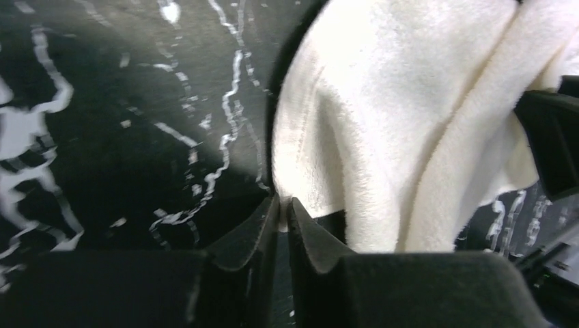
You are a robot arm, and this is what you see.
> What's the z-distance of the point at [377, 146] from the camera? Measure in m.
0.158 meters
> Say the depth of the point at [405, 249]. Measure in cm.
19.6 centimeters
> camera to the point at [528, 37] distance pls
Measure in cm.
18.7 centimeters
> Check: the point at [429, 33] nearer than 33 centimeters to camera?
Yep
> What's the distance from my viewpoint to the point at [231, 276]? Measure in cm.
4.4 centimeters
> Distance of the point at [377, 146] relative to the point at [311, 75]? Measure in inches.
2.3 inches
